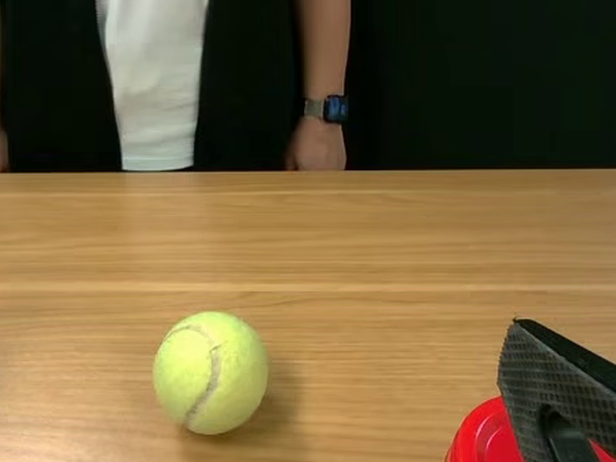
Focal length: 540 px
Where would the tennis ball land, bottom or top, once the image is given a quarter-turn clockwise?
top

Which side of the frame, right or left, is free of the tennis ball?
right

